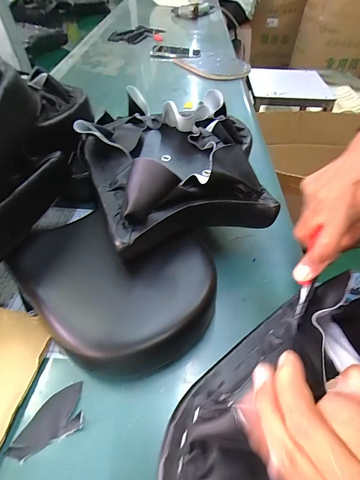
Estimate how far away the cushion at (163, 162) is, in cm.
31.6
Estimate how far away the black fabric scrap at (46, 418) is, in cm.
23.3
